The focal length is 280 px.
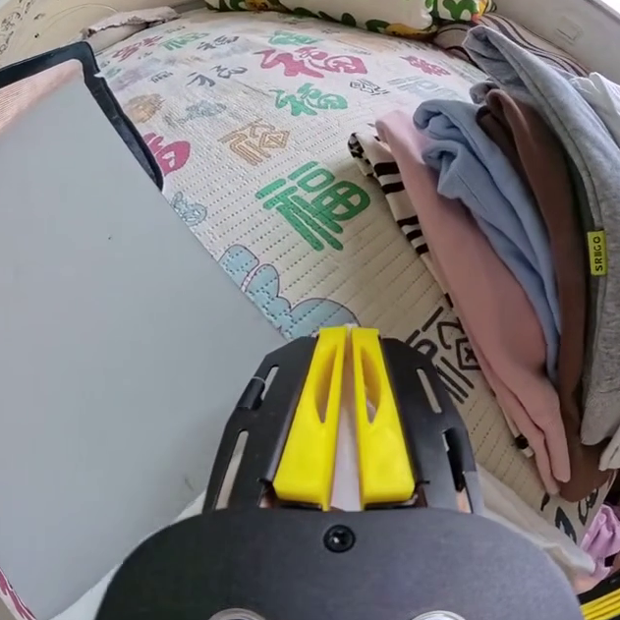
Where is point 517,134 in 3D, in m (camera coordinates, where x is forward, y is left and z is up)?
(0.137, -0.143, 0.130)

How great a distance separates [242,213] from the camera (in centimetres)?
26.9

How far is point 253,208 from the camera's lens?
0.272 metres

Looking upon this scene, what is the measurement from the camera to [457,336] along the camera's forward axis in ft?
0.743

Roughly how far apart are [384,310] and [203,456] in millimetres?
183

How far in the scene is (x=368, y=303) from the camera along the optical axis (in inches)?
9.30

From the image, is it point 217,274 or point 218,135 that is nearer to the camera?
point 217,274

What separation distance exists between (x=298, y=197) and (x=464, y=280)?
18.5 centimetres

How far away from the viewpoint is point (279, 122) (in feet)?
1.101

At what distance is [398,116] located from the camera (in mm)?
232

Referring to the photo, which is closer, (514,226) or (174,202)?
(514,226)

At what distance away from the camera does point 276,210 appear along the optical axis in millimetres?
272

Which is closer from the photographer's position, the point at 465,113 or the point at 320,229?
the point at 465,113

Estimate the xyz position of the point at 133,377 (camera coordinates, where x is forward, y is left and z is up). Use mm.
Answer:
(186, 137, -50)

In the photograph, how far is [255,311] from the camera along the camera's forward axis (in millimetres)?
213

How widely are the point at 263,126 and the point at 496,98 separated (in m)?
0.292

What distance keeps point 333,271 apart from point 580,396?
0.832 feet

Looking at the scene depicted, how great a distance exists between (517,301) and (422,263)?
0.098 m

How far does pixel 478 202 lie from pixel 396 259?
0.308 ft

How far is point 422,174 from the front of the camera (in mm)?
224

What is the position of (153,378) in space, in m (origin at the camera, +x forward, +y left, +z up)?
(0.187, 0.118, -0.050)
